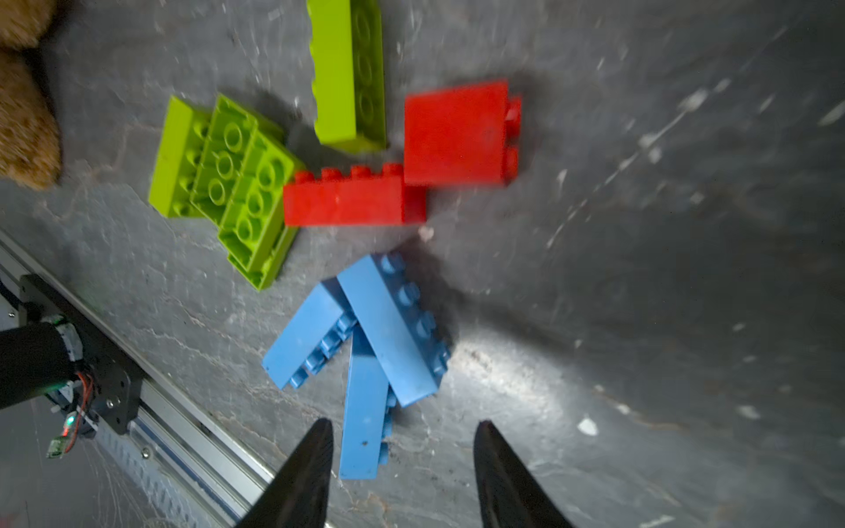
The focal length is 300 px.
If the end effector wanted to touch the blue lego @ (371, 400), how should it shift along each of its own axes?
Left 1.9 cm, down 2.8 cm, forward 3.5 cm.
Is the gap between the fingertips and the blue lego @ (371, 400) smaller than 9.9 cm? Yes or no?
Yes.
